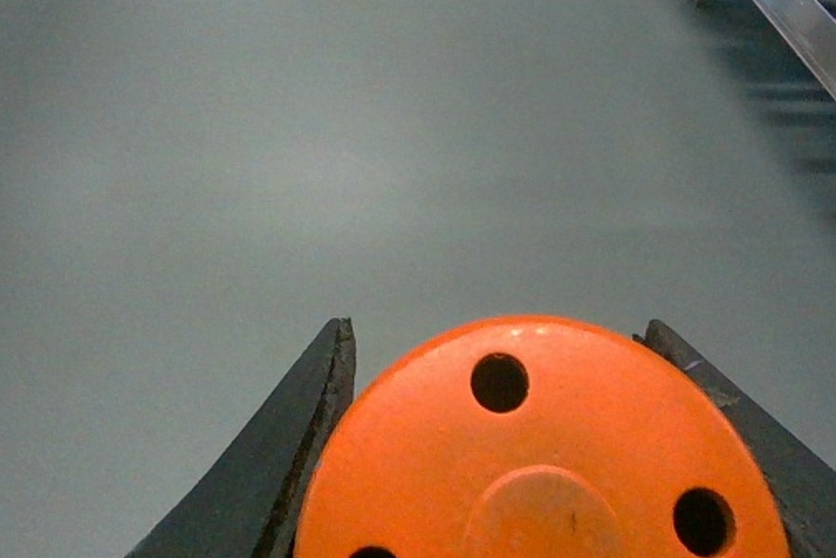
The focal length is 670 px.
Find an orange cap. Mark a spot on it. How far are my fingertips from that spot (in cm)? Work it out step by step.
Where the fingertips would meet: pixel (486, 346), depth ~ 10.1 cm
Orange cap: pixel (533, 446), depth ~ 6.4 cm
Forward = object depth - fingertip depth = 6.4 - 10.1 = -3.7 cm
Right of the fingertips ~ 0.1 cm
Down from the fingertips ~ 0.1 cm
Total distance = sqrt(forward**2 + right**2 + down**2) = sqrt((-3.7)**2 + 0.1**2 + 0.1**2) = 3.7 cm
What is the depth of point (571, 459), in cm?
6.3
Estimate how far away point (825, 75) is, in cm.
138.0
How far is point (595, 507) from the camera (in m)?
0.061
